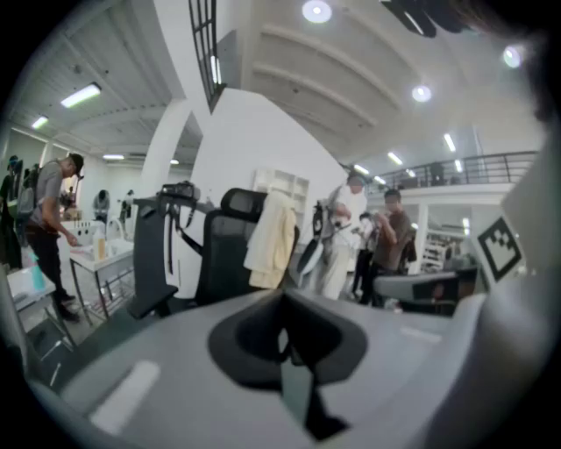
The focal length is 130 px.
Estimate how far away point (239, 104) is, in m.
2.011
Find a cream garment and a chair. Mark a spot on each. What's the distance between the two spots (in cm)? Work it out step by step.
Cream garment: at (273, 238), depth ≈ 60.5 cm
Chair: at (223, 249), depth ≈ 66.6 cm
Difference across the image ≈ 28.4 cm
Depth difference = 66.6 − 60.5 = 6.1 cm
Distance = √(difference across the image² + depth difference²) = √(28.4² + 6.1²) = 29.0 cm
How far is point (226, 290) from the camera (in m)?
0.642
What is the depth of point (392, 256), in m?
1.007
